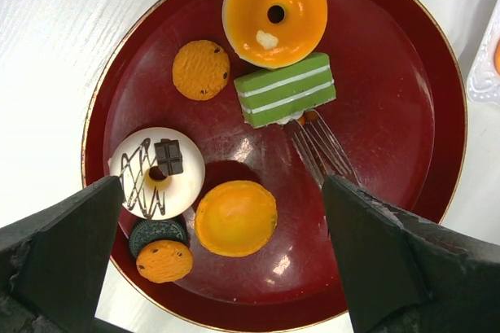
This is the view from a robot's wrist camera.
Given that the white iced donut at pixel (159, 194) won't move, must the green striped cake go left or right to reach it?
left

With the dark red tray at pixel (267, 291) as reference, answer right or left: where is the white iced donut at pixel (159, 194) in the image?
left

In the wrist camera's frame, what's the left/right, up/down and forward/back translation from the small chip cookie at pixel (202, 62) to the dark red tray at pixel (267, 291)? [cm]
5.4cm right; 19.4cm down; 7.0cm forward

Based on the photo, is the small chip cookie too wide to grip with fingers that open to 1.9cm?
yep

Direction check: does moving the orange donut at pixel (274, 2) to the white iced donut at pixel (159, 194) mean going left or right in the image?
left

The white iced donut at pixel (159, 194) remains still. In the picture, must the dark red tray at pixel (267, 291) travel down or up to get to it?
up

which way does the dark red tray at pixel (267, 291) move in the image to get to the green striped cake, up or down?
up

